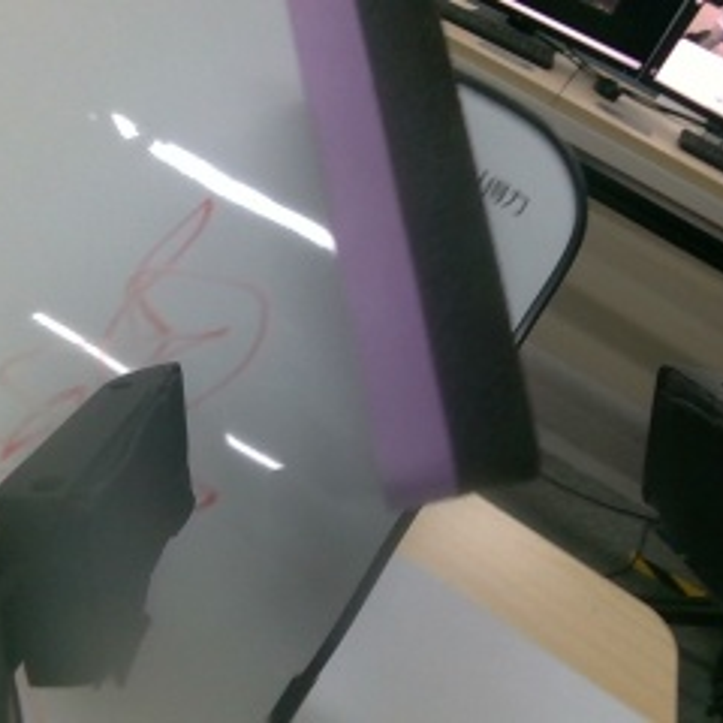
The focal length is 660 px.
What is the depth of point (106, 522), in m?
0.068
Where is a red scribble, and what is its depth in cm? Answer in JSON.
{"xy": [152, 335], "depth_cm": 16.6}
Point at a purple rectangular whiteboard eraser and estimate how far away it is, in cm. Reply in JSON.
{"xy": [450, 411], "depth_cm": 10.6}
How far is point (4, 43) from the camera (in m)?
0.181
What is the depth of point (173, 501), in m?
0.091
